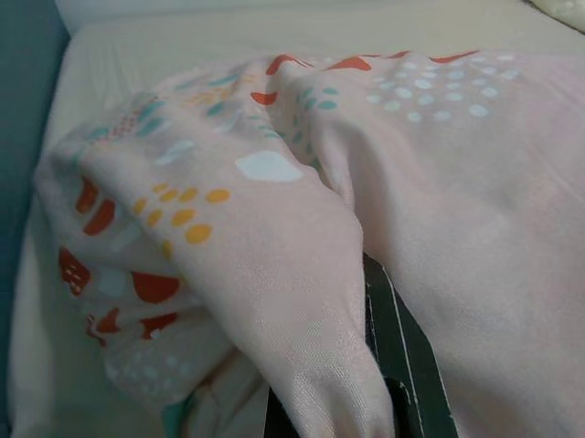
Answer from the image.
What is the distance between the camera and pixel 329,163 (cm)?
It's 11.6 cm away.
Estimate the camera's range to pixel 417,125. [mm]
134 mm.
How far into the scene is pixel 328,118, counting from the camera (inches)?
Around 5.0 in.
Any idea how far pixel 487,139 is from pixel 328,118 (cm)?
roughly 5.4 cm
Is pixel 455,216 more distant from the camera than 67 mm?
yes
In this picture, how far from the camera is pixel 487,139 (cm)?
12.5 cm from the camera.
